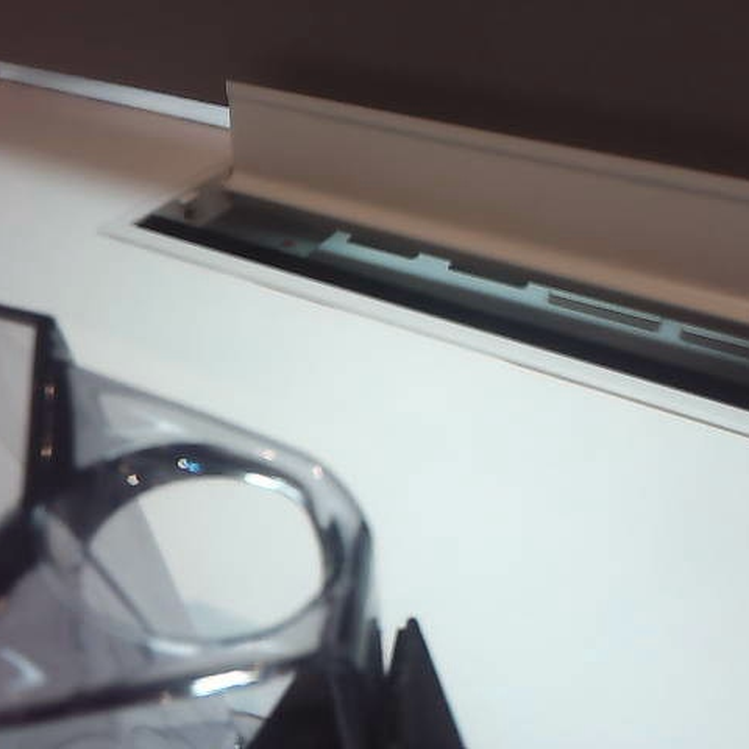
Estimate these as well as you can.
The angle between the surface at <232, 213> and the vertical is 90°.
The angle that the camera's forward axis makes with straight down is 51°.
